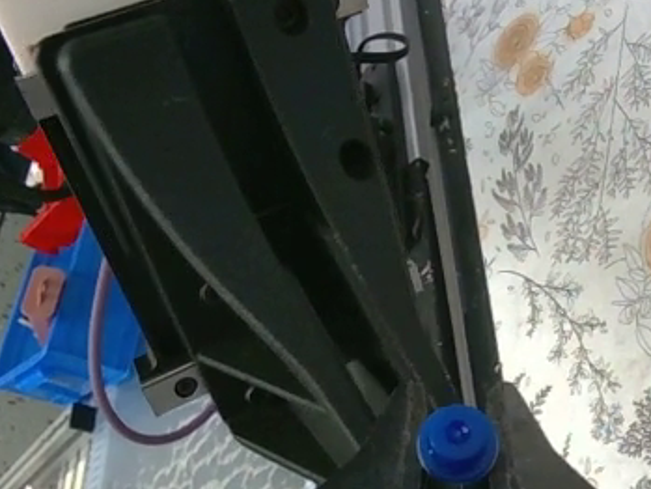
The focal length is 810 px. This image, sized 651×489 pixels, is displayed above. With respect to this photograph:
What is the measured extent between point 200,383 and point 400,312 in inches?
2.83

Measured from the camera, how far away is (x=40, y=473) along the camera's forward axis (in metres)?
0.921

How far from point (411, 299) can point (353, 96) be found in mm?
46

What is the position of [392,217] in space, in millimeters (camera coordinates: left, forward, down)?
(-15, 173, -6)

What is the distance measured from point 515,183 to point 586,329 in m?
0.116

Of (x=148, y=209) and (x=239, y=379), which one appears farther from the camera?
(x=239, y=379)

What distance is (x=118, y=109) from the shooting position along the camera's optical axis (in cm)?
16.6

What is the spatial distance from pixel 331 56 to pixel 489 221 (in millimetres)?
298

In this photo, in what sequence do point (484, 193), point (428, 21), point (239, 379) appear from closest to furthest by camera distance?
point (239, 379) < point (484, 193) < point (428, 21)

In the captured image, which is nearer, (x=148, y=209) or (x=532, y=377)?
(x=148, y=209)

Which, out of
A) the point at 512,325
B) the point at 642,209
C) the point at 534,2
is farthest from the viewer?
the point at 534,2

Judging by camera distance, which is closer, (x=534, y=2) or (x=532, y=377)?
(x=532, y=377)

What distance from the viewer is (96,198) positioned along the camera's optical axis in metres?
0.196

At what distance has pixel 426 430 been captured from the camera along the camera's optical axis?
10.9 cm

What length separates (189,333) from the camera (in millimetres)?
196

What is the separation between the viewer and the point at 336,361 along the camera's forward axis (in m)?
0.162

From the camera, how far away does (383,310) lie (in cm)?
16.3

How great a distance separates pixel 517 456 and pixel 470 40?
497 millimetres

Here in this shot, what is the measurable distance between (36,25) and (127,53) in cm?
2.5

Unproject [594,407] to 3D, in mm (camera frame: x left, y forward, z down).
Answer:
(-119, 343, 73)

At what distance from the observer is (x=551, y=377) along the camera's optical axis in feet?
1.218

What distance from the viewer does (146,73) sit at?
168mm

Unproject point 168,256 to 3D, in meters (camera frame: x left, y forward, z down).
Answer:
(0.034, 0.189, 0.003)
